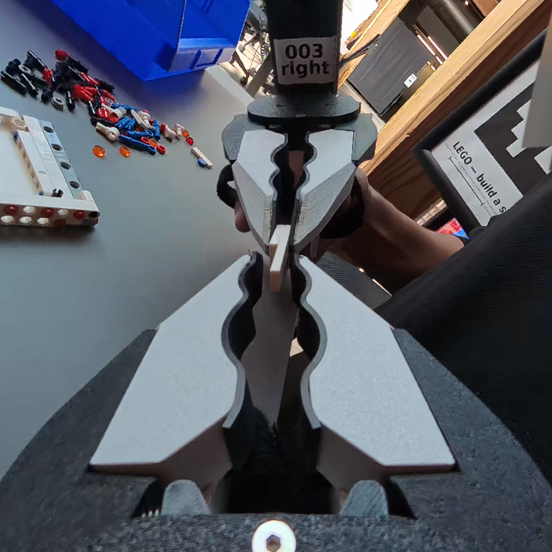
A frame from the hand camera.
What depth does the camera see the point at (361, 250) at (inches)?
14 in
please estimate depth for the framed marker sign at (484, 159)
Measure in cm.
57 cm
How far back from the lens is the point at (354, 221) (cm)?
28 cm
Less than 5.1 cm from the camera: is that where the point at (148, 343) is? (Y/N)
N
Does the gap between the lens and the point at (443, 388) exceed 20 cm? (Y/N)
N
